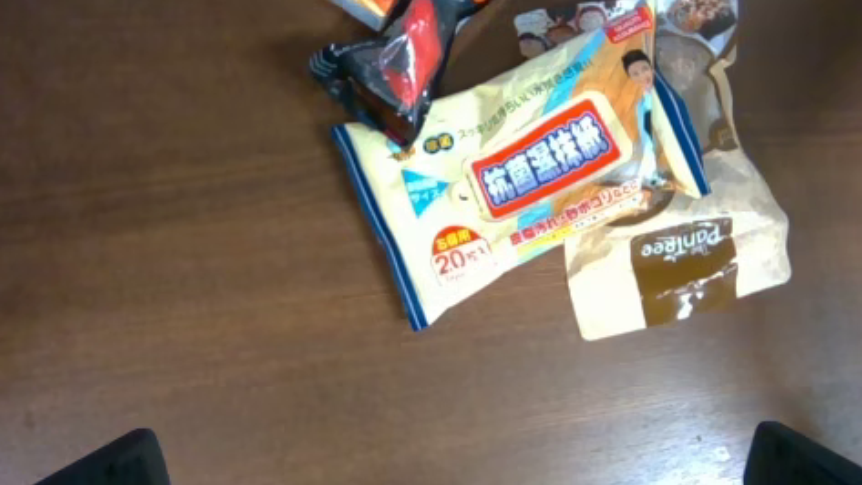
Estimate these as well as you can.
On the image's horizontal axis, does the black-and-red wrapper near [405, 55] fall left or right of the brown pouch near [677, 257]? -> left
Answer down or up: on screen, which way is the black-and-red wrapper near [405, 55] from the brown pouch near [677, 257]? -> up
